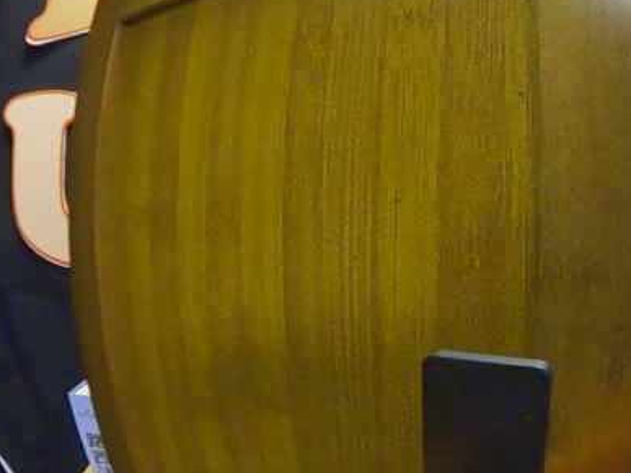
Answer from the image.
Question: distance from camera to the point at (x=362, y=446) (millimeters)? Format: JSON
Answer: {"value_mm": 188}

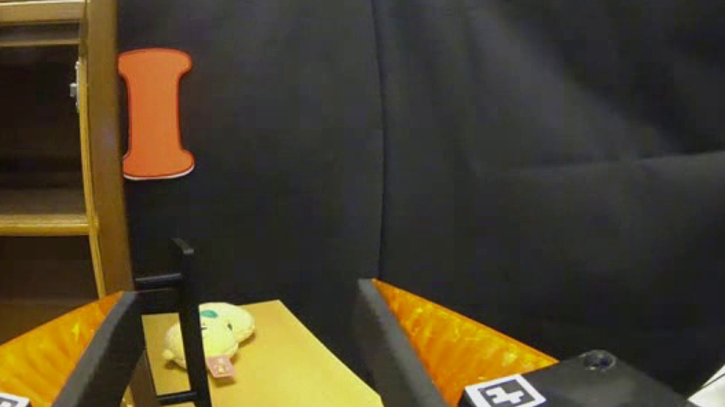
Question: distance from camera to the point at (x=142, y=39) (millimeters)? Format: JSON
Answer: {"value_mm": 847}

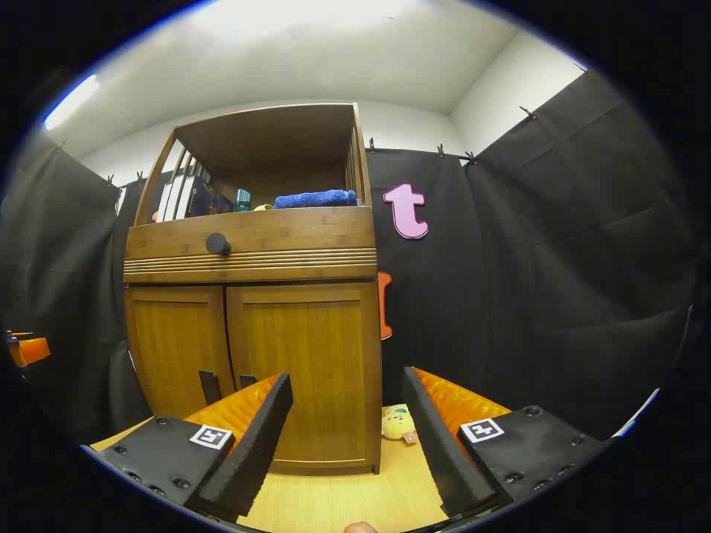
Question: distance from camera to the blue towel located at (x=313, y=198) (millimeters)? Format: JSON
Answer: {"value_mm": 491}

